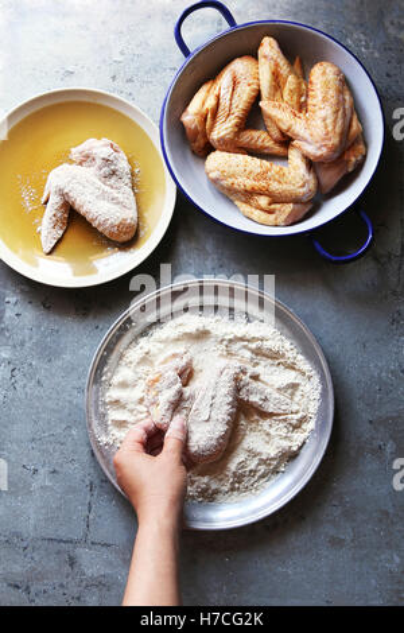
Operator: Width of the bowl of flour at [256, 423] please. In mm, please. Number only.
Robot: 273
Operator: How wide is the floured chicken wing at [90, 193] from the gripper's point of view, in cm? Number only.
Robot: 11.1
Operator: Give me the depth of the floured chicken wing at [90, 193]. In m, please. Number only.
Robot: 0.986
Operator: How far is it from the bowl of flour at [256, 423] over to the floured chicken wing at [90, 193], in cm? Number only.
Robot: 31.4
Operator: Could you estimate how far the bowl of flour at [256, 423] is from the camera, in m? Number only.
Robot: 0.979
